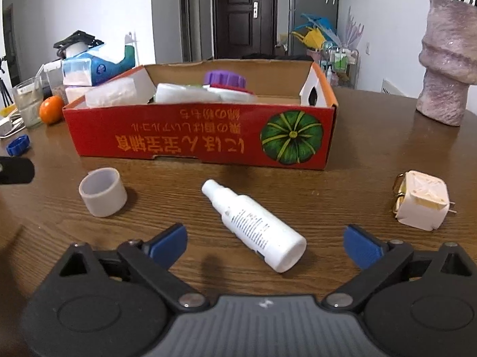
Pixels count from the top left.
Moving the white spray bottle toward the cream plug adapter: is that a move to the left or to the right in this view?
right
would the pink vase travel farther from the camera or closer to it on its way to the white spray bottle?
closer
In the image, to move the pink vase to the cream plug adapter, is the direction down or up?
down
